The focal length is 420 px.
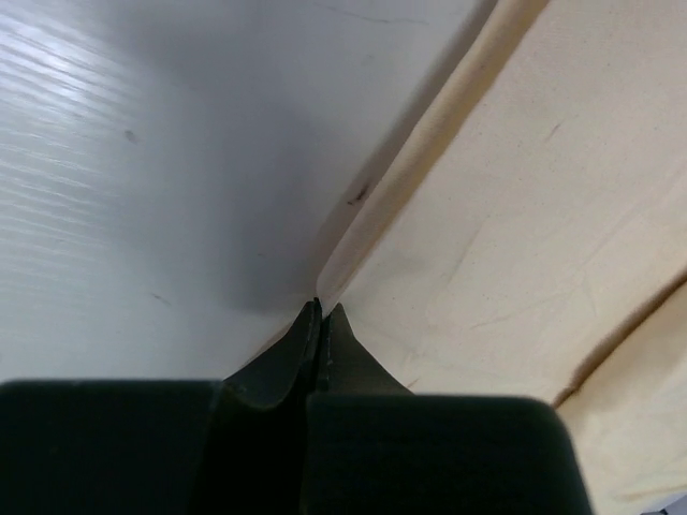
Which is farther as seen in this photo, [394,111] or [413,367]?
[413,367]

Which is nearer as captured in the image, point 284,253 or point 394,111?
point 394,111

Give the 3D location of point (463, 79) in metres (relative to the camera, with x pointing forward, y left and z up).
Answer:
(0.127, -0.037, 0.055)

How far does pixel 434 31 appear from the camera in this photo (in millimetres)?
115

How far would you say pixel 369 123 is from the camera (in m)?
0.126

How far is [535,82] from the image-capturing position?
0.135m

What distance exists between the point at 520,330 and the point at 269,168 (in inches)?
6.11

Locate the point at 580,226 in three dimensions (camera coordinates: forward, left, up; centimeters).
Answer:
(17.9, -10.3, 1.4)

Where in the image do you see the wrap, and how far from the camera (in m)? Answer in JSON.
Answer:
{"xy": [515, 214], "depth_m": 0.166}

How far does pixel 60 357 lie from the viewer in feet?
0.479

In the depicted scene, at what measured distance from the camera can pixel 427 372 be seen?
0.702ft

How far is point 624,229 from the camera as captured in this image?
188mm

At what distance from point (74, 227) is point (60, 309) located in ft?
0.107

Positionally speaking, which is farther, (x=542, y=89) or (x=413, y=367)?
(x=413, y=367)

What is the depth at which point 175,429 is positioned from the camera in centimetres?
3.2

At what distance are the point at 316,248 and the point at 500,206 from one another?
2.90 inches

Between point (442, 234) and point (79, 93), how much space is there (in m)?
0.123

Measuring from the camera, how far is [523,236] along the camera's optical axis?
0.174 m
